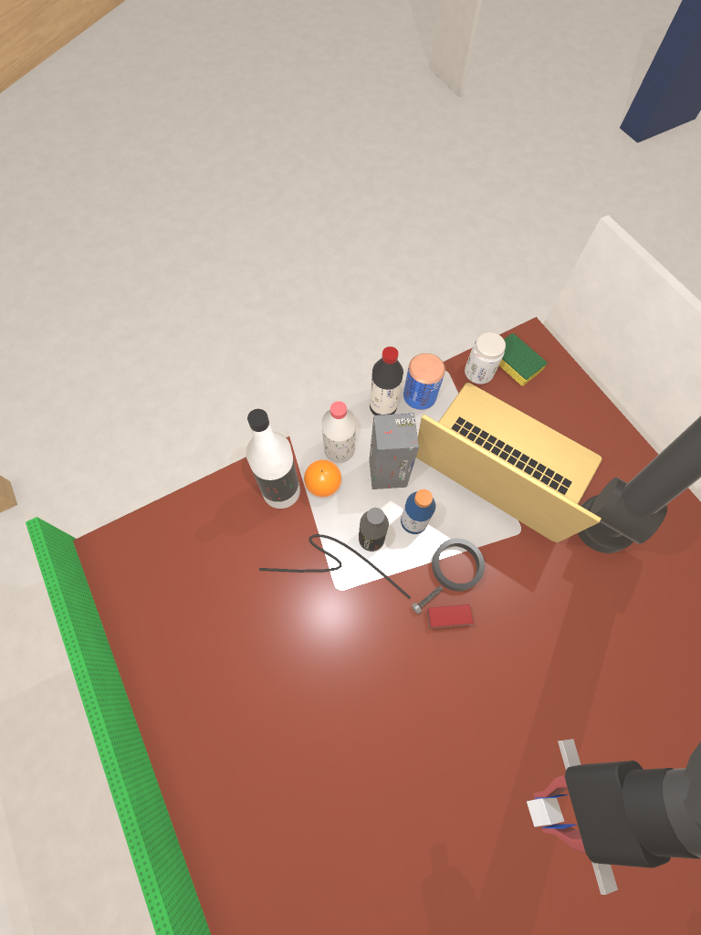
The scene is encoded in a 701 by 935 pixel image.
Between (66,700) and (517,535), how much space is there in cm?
159.8

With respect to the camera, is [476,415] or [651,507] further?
[476,415]

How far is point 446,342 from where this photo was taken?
2290mm

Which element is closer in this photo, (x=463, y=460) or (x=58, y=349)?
(x=463, y=460)

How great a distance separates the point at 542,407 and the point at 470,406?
0.16 m

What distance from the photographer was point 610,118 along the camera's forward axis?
2.96 metres

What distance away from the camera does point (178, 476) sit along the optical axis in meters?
2.01

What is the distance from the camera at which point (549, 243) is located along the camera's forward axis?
8.353 feet

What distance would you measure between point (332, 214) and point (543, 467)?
2123 mm

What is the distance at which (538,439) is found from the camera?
105.3 centimetres

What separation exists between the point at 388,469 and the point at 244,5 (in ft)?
13.38

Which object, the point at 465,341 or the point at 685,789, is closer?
the point at 685,789

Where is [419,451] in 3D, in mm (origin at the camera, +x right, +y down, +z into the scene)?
(138, -32, 1000)

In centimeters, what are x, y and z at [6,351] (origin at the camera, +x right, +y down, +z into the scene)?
(-154.2, -51.8, 224.6)

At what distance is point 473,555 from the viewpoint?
0.96 metres

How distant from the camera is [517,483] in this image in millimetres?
840

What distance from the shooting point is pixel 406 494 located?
1014mm
